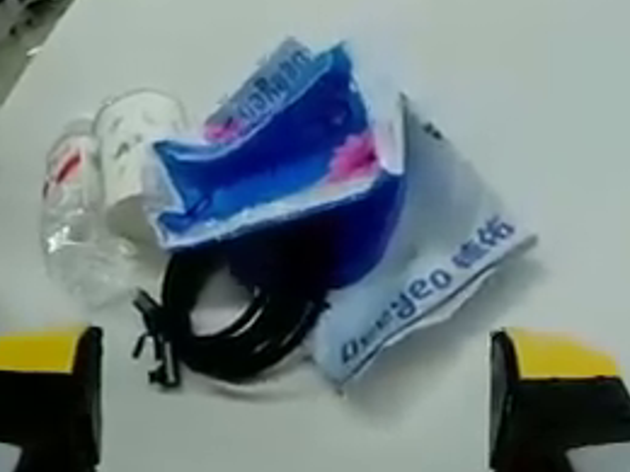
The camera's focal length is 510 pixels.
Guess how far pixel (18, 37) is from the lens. Roughly 3.660m.
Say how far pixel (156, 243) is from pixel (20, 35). I get 4.454m.
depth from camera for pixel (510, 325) About 0.201m from the camera.
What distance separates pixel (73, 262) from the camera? It's about 0.358m away.
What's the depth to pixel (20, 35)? Roughly 3.640m.
